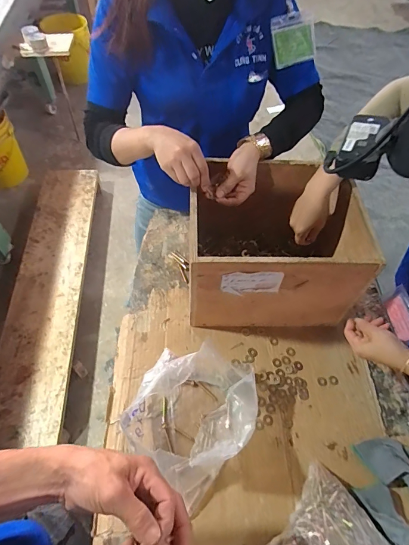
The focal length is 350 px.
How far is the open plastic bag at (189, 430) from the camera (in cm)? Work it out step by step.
Edge pixels: (249, 367), (167, 481)
Physical size ≈ 24.9 cm
Apparent size = √((249 - 167)² + (481 - 367)²) = 140 px
Depth = focal length × physical size / apparent size = 350 × 24.9 / 140 = 62.2 cm
